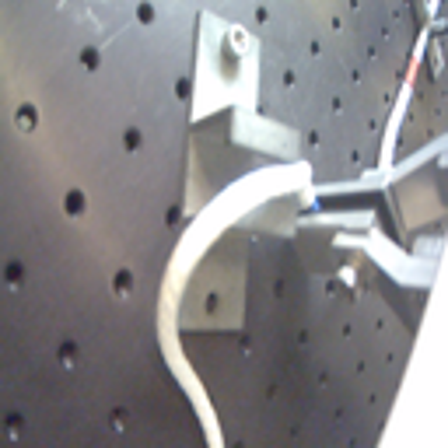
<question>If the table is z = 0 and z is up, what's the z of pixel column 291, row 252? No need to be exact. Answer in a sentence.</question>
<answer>It's 0 inches up.</answer>
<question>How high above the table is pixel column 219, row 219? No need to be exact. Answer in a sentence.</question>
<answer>Its height is 1 inch.</answer>
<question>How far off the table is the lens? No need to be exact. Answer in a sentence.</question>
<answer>It's 4 inches up.</answer>
